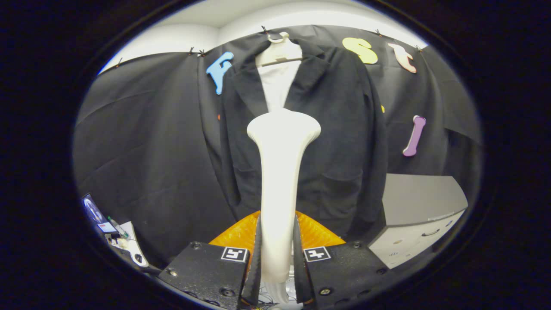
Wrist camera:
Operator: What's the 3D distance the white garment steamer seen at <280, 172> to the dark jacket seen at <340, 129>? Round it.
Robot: 0.20 metres
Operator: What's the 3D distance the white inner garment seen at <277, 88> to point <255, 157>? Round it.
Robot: 0.21 metres
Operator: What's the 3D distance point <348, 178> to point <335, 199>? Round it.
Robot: 0.07 metres
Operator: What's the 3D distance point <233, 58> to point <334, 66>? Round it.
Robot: 0.81 metres
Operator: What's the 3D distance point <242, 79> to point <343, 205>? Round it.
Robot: 0.44 metres
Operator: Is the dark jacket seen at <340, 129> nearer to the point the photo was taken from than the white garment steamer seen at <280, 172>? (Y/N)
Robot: N
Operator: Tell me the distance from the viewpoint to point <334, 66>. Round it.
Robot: 0.23 metres
